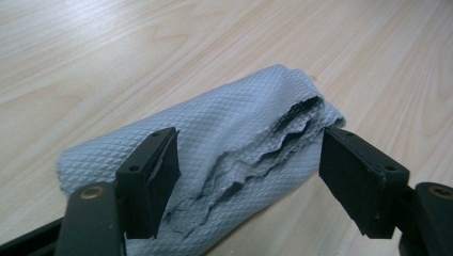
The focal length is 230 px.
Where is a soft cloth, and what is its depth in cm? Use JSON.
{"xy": [250, 125], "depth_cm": 11.4}
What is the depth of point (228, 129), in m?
0.119
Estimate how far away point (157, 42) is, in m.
0.159
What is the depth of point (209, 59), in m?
0.159
